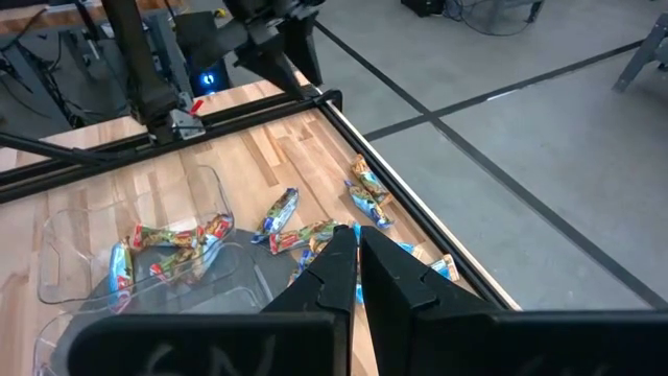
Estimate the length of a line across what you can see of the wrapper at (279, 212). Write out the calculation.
Physical size ≈ 12.1 cm
Edge pixels: (260, 242), (295, 189)
Size in the image = √((295 − 260)² + (242 − 189)²) = 64 px
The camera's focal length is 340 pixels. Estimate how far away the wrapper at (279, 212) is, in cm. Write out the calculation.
Distance = focal length × physical size ÷ size in the image = 340 × 12.1 ÷ 64 = 64.3 cm
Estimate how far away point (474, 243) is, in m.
1.59
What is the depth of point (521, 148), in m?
2.05
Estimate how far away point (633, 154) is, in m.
2.02
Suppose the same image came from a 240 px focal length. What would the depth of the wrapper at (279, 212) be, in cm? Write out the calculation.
Distance = focal length × physical size ÷ size in the image = 240 × 12.1 ÷ 64 = 45.4 cm
